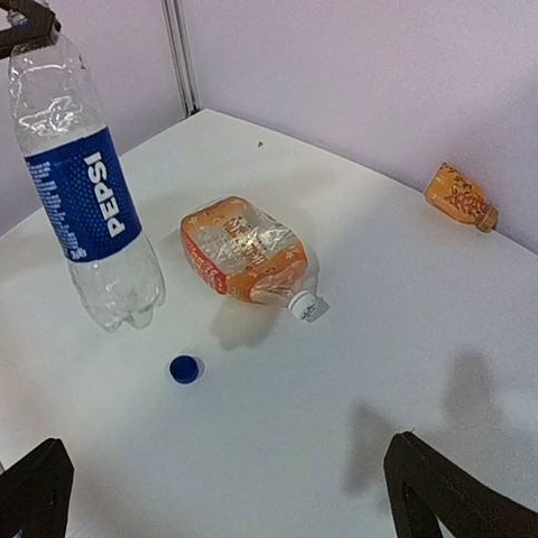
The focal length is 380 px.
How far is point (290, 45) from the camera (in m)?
0.581
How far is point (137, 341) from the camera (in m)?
0.449
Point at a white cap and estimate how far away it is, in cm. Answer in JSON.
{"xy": [303, 307], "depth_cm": 40.4}
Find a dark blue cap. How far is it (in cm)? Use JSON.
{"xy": [185, 367], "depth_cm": 41.3}
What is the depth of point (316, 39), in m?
0.539
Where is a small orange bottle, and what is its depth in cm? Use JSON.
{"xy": [452, 193], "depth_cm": 47.7}
